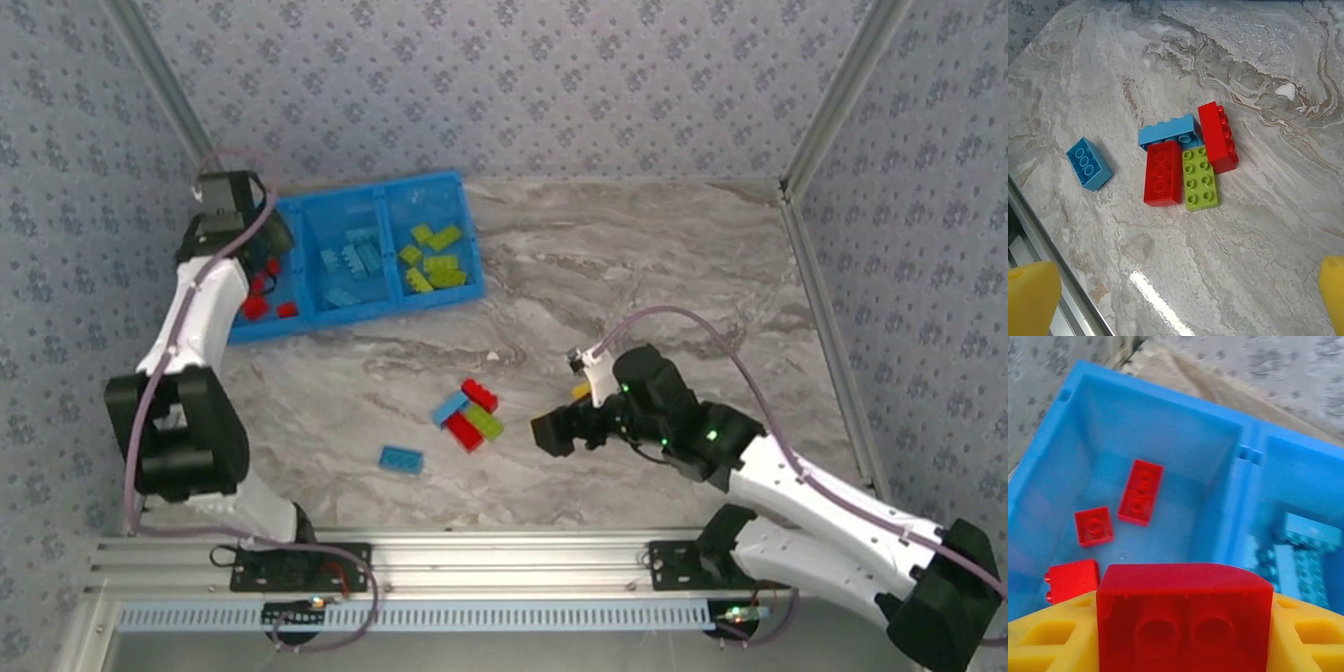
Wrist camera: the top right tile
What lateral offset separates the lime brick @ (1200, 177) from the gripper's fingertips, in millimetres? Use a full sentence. The arm's lateral step to align the jaws with the lime brick @ (1200, 177) is 13 mm right.
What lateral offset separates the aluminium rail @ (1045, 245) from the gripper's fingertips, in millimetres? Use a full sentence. The arm's lateral step to align the jaws with the aluminium rail @ (1045, 245) is 171 mm left.
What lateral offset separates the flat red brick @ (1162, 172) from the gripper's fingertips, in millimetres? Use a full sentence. The arm's lateral step to align the jaws with the flat red brick @ (1162, 172) is 24 mm left.
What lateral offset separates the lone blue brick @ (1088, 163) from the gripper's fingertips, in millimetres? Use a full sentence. The arm's lateral step to align the jaws with the lone blue brick @ (1088, 163) is 115 mm left.
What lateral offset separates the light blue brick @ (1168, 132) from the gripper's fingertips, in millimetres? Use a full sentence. The arm's lateral step to align the jaws with the light blue brick @ (1168, 132) is 19 mm left.
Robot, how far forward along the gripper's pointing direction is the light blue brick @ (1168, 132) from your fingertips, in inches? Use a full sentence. Looking down the gripper's axis, the fingertips are behind the light blue brick @ (1168, 132) by 7.8 in.
